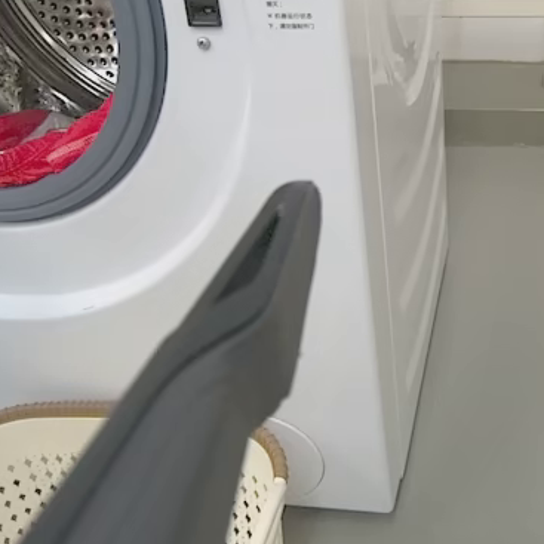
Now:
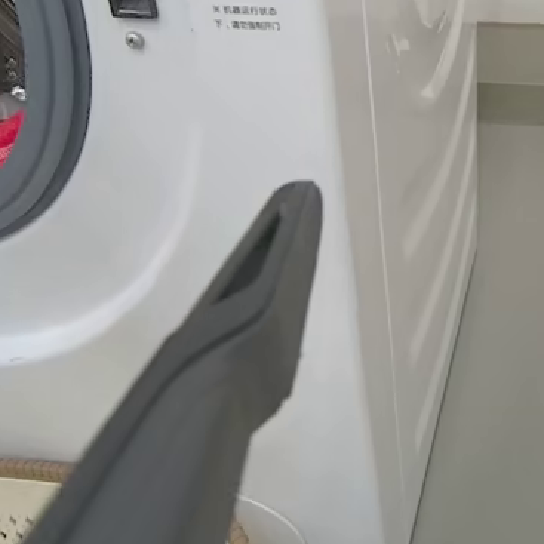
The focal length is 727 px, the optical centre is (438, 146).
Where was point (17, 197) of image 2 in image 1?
[98, 172]
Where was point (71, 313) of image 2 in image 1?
[135, 267]
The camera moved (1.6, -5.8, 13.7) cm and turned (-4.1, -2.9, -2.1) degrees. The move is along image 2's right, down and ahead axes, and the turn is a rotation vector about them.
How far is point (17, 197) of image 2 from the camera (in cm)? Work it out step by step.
Same point in image 1: (98, 172)
Lens distortion: small
With the camera's turn undone = (98, 172) rotated by (4.1, 2.9, 2.1) degrees = (142, 108)
Parallax in x = 142 - 17 = 125 px
Pixels from centre = 142 - 438 = -296 px
Depth = (focal length * move right - pixels from centre * move ahead) / parallax = (727 * 1.6 - (-296) * 13.7) / 125 = (1163.2 - (-4055.2)) / 125 = 5218.4 / 125 = 41.7 cm
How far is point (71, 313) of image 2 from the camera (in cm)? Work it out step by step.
Same point in image 1: (135, 267)
Lens distortion: small
With the camera's turn undone = (135, 267) rotated by (4.1, 2.9, 2.1) degrees = (177, 202)
Parallax in y = 202 - 313 = -111 px
Pixels from centre = 202 - 146 = 56 px
Depth = (focal length * move down - pixels from centre * move ahead) / parallax = (727 * (-5.8) - 56 * 13.7) / (-111) = (-4216.6 - 767.2) / (-111) = -4983.8 / (-111) = 44.9 cm
